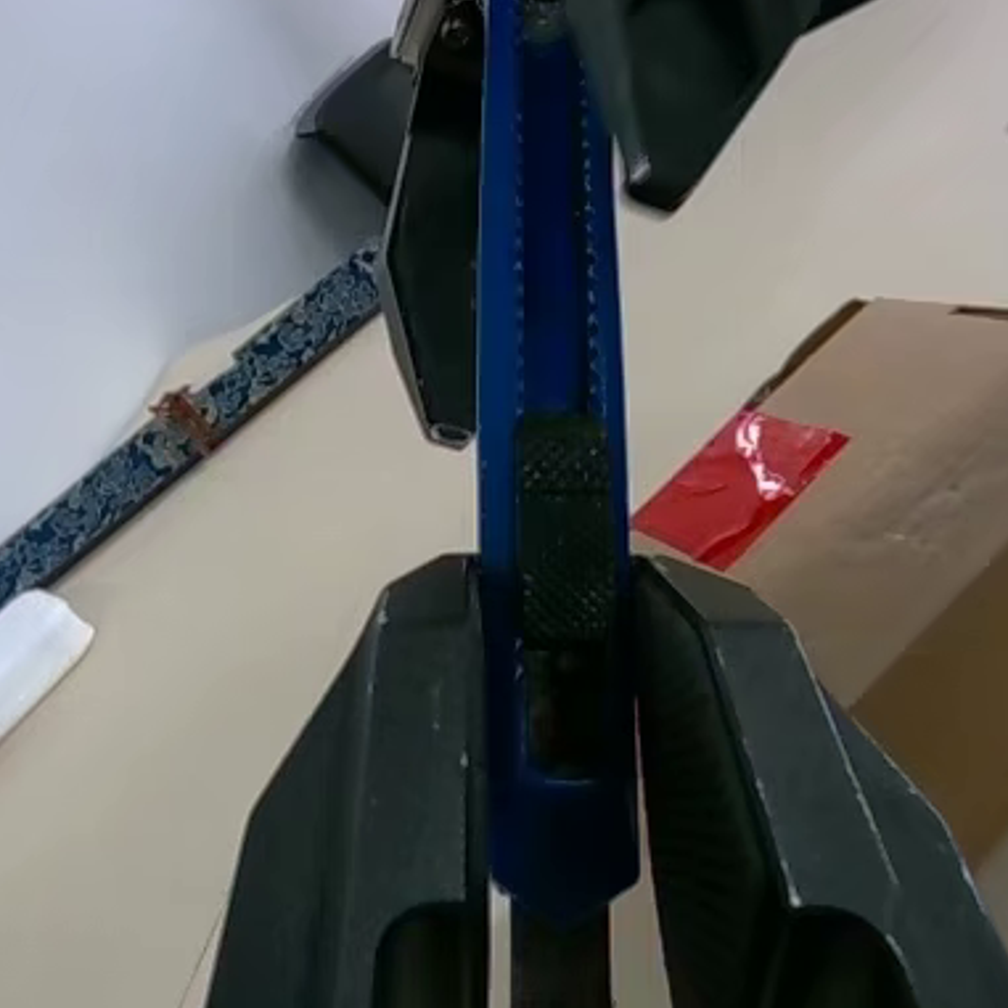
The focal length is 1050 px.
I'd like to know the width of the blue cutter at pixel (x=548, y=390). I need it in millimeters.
14 millimeters or so.
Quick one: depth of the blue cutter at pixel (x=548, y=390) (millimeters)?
About 103 millimeters from the camera.
